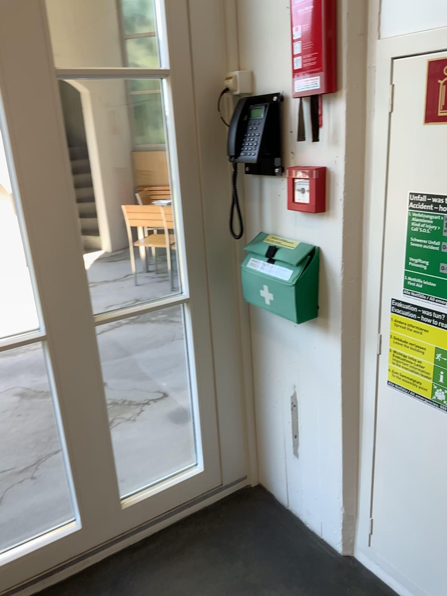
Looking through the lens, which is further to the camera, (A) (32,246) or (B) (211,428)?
(B) (211,428)

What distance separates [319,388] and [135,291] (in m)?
1.70

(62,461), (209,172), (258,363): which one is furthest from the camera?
(62,461)

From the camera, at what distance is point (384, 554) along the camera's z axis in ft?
5.58

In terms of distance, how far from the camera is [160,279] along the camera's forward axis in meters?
2.78

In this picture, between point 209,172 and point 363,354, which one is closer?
point 363,354

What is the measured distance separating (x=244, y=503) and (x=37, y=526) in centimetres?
87

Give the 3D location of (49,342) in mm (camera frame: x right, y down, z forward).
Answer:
(-564, 165, 1618)

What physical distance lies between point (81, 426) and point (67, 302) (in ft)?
1.49

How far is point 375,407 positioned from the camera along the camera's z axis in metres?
1.60

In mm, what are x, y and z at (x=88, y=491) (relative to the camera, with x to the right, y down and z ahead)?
(-493, 734, 1830)

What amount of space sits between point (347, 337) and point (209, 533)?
40.3 inches

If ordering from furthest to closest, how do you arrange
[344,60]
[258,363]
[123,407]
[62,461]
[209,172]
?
[123,407], [62,461], [258,363], [209,172], [344,60]

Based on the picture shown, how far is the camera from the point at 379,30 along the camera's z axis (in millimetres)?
1269

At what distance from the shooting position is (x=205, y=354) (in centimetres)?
199

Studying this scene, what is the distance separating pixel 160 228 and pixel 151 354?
1.08 meters

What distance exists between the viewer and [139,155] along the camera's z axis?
2.67 meters

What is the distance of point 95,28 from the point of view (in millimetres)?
2711

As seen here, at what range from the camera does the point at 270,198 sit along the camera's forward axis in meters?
1.75

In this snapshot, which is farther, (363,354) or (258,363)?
(258,363)

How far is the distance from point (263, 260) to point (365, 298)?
0.37 meters

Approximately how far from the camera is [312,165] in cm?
152

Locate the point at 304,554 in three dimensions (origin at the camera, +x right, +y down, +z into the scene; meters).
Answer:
(0.31, 0.99, 1.88)
